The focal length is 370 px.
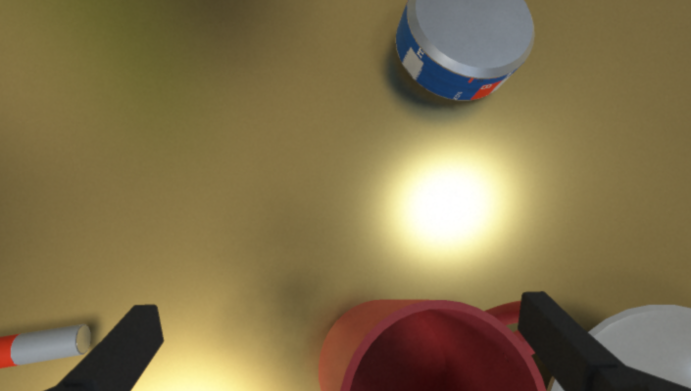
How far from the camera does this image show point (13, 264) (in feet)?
0.618

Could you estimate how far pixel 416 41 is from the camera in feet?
0.740

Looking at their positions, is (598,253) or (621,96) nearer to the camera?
(598,253)

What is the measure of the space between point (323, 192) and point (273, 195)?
3.0cm

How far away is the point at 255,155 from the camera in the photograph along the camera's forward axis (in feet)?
0.731

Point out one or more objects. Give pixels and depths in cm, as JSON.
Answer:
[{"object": "can", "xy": [464, 32], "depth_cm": 22.6}, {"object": "battery", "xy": [23, 349], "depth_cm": 16.7}, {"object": "mug", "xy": [431, 369], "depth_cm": 20.0}]

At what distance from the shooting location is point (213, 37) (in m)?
0.241

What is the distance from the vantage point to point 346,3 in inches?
10.35

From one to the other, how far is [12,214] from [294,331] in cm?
16.5

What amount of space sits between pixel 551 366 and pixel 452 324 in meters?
0.078

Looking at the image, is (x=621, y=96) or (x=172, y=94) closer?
(x=172, y=94)

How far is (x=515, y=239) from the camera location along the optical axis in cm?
23.2

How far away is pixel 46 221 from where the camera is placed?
0.196 metres

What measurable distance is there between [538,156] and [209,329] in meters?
0.233

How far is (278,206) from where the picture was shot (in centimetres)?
21.7

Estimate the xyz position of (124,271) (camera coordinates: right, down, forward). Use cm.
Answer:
(-11.9, 4.1, 19.5)

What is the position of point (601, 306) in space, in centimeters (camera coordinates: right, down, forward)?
(15.7, 6.8, 22.8)
